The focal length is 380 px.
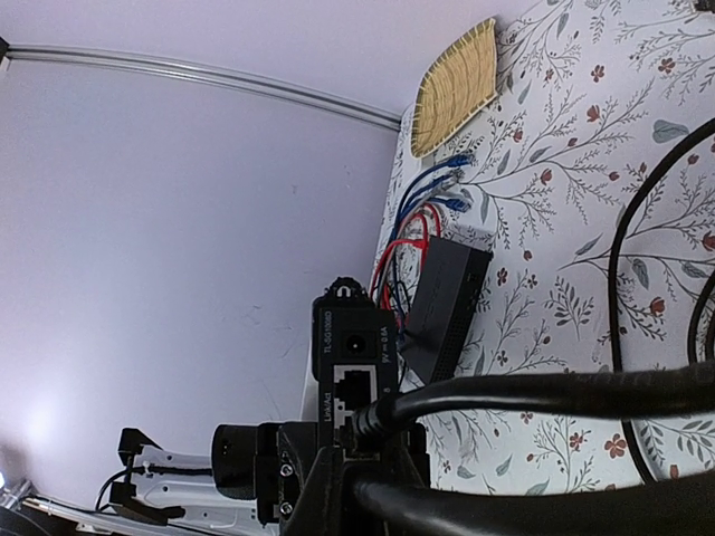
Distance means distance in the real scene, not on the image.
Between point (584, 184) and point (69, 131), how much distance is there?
0.873m

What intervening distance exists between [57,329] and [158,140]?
1.454ft

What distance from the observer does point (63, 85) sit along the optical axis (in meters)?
0.578

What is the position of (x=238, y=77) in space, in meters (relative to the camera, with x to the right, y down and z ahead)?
(-0.246, -0.383, 0.682)

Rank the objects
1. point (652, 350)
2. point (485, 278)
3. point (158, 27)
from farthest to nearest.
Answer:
point (158, 27), point (485, 278), point (652, 350)

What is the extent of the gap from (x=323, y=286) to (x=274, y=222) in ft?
0.528

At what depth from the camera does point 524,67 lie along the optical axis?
1.185 ft

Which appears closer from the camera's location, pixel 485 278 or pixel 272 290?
pixel 485 278

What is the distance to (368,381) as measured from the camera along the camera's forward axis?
11.3cm

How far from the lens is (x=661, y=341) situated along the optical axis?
7.04 inches

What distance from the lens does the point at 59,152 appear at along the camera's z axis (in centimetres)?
59.0

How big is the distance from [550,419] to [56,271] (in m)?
0.843

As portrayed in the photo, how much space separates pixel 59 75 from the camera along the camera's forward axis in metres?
0.572

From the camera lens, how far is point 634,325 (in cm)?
20.3

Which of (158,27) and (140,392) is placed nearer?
(158,27)

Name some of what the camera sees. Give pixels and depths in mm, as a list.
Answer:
- black plug (393, 417): 74 mm

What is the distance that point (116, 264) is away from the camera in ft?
2.111

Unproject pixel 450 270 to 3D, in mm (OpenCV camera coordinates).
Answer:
(98, 5, 403)
